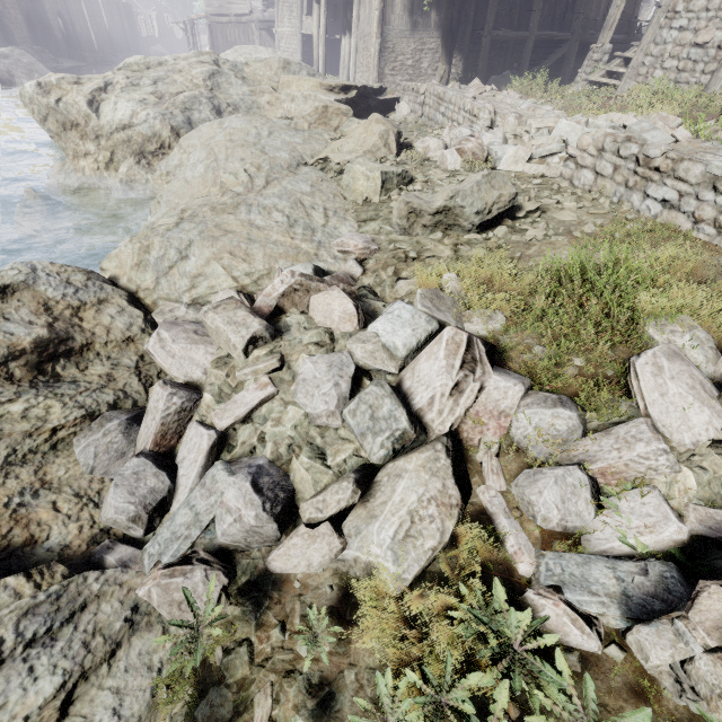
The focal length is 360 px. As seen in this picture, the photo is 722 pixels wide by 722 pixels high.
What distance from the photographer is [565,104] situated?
9711 millimetres

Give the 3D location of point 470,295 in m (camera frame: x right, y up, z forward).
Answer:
(0.89, 0.54, 2.93)

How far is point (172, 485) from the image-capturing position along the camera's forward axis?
246 centimetres

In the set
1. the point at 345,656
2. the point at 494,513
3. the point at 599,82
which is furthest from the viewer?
the point at 599,82

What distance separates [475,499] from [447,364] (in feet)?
2.54

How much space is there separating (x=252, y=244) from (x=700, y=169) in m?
4.40

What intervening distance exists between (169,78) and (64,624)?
12.8 meters

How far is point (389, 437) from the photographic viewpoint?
2.09m

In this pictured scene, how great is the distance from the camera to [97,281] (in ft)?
11.9

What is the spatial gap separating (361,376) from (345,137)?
6.13 meters

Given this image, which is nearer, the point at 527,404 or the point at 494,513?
the point at 494,513

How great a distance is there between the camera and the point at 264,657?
1787 mm

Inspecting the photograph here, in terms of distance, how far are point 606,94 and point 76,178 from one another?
1471 cm

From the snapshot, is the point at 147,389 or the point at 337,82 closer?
the point at 147,389

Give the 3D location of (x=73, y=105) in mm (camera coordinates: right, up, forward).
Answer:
(-6642, 5911, 8352)

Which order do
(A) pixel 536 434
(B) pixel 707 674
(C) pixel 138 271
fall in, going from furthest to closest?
(C) pixel 138 271 > (A) pixel 536 434 > (B) pixel 707 674

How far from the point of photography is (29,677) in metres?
1.71

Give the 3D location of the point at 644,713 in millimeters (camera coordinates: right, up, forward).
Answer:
(961, -1194, 1223)

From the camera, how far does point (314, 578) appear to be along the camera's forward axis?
2.00 metres

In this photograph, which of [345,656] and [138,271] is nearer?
[345,656]

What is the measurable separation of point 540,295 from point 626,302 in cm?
65

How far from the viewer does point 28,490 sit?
2.41m

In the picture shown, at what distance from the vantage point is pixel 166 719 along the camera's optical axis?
1.77m
